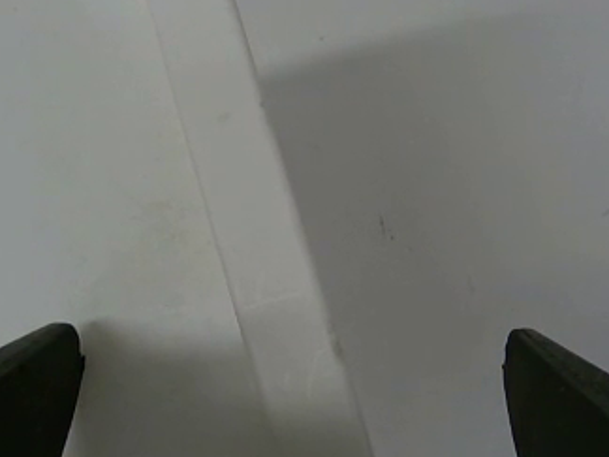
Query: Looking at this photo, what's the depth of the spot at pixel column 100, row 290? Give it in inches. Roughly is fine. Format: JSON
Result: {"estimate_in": 6}
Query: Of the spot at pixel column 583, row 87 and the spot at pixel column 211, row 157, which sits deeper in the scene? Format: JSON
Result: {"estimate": "spot at pixel column 583, row 87"}
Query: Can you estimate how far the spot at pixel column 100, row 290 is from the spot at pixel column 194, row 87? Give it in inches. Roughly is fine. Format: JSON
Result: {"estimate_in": 2}
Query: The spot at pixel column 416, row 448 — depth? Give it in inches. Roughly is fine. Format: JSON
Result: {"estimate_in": 15}
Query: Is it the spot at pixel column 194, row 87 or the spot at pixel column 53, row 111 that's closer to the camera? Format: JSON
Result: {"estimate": "spot at pixel column 194, row 87"}
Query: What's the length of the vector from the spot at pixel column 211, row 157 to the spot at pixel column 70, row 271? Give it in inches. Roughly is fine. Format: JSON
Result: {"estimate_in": 2}
